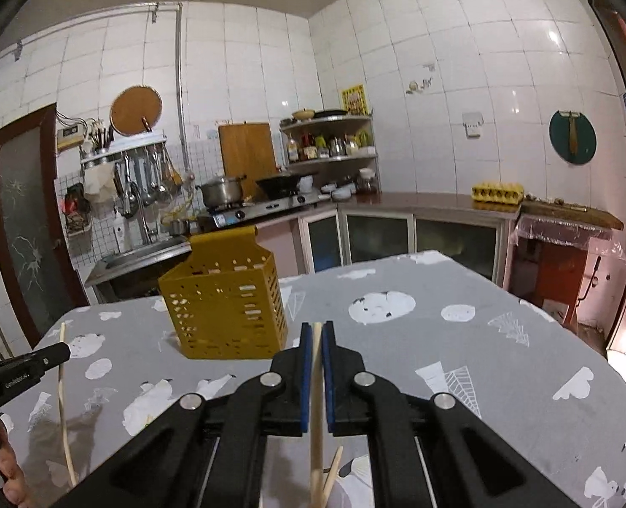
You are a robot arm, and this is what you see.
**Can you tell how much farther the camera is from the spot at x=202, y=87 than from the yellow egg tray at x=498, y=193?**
It's 35.4 centimeters deeper.

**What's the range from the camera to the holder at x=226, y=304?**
I'd estimate 30.6 centimeters.

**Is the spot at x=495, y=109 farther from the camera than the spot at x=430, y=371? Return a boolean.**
True

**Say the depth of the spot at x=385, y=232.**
The camera is 148.1 centimeters from the spot at x=385, y=232.

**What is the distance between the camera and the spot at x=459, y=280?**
It's 45.1 centimeters away.

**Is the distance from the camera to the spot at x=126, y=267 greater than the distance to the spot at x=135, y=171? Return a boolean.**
False

